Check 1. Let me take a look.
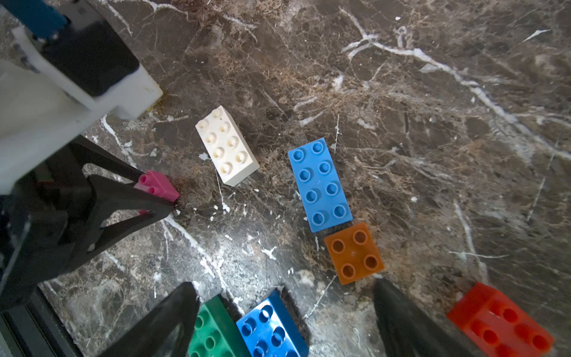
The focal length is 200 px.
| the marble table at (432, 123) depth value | 16 cm |
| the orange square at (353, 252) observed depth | 14 cm |
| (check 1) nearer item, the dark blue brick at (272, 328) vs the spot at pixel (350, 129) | The dark blue brick at (272, 328) |
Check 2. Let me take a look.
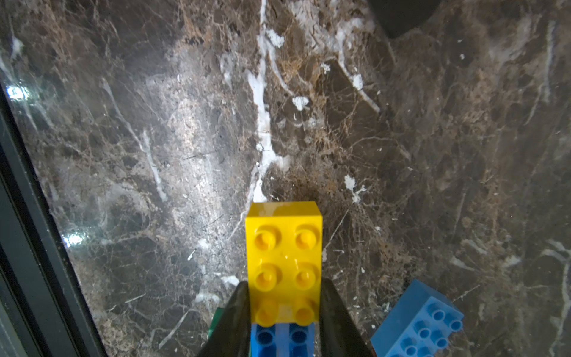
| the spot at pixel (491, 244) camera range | 16 cm |
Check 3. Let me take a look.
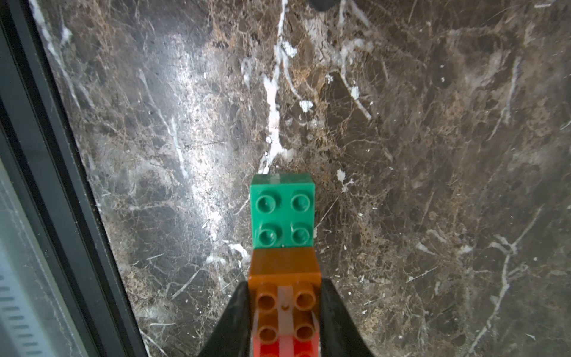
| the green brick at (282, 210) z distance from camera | 10 cm |
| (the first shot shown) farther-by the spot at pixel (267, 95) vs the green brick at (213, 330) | 5 cm |
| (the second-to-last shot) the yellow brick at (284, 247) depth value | 8 cm |
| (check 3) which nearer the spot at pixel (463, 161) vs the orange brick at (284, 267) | The orange brick at (284, 267) |
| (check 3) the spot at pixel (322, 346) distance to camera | 8 cm |
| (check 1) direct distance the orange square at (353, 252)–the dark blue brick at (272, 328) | 8 cm |
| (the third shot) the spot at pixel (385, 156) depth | 17 cm |
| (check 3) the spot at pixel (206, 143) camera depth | 17 cm |
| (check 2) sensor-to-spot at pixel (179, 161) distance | 14 cm |
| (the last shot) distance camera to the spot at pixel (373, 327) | 22 cm |
